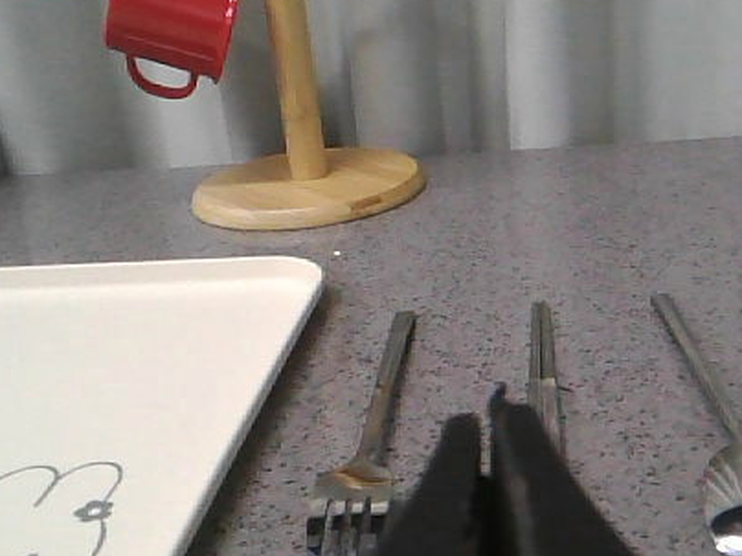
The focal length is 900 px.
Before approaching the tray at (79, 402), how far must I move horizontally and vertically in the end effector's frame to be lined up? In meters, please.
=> 0.158 m left, 0.116 m down
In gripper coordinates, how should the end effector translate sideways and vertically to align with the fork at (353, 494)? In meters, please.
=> 0.039 m left, 0.091 m down
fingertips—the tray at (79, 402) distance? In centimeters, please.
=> 28.7 cm
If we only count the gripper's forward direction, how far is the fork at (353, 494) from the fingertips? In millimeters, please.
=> 119 mm
